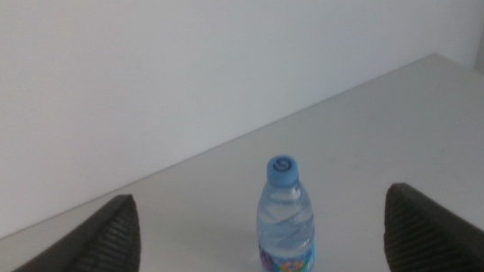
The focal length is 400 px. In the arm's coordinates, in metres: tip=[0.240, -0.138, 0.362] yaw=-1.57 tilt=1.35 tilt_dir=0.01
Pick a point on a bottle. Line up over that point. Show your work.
Bottle: pixel (284, 216)
Where the gripper would land: below the image
Gap right in the image ≈ 0.014 m
Gap up in the image ≈ 0.207 m
Image right, in the arm's axes = (cos(yaw), sin(yaw)) = (cos(-1.57), sin(-1.57)) = (0.001, -1.000)
Image up, in the arm's axes = (-sin(yaw), cos(yaw)) = (1.000, 0.001)
Move = gap right · image right + gap up · image up = 0.014 · (0.001, -1.000) + 0.207 · (1.000, 0.001) = (0.207, -0.014) m
New position = tip + move = (0.240, -0.138) + (0.207, -0.014) = (0.447, -0.152) m
Distance to move = √(0.207² + (-0.014)²) = 0.207 m
Lined up to begin with (within 0.02 m)? 0.207 ≥ 0.02, so no
